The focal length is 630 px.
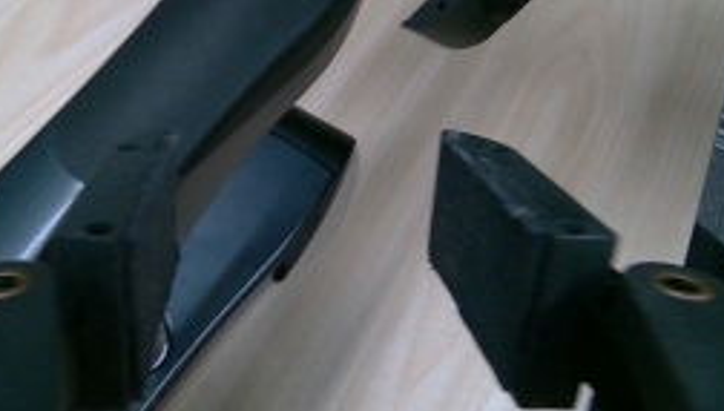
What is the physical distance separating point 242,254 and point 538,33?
0.585 feet

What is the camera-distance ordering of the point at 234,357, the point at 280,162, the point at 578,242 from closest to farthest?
1. the point at 578,242
2. the point at 234,357
3. the point at 280,162

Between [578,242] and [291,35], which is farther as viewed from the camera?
[291,35]

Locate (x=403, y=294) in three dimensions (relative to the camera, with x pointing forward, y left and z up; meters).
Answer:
(0.208, -0.013, -0.029)

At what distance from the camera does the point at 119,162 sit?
0.281 ft

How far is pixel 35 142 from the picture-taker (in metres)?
0.107

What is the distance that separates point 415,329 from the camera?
0.203 metres

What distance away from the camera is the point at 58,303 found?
0.217 ft

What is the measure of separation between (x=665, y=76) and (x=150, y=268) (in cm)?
27.1

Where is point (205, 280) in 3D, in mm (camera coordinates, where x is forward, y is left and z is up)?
(180, 46, -22)

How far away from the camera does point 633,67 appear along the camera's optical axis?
28.9cm

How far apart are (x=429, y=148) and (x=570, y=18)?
0.109m

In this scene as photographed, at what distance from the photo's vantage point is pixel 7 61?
22.3cm

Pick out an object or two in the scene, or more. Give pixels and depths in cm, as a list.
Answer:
- stapler (234, 64): 12.1 cm

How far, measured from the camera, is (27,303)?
2.52 inches

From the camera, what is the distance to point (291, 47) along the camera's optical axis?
12.7cm

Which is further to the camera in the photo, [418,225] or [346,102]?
[346,102]
